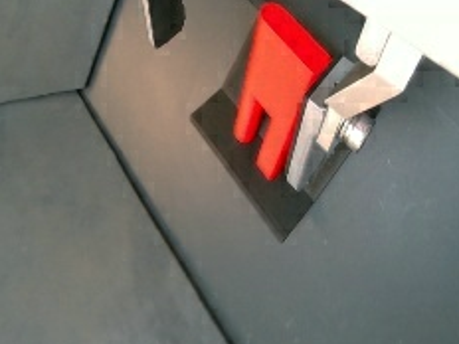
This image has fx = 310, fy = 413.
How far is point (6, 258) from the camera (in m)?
0.35
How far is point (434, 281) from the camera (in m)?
0.23
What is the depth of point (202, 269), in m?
0.34
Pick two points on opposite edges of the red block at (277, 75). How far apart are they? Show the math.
True span ~ 10.0 cm
Opposite edges: (248, 142), (300, 24)
Span in the image = sqrt((300 - 248)**2 + (142 - 24)**2) = 129 px
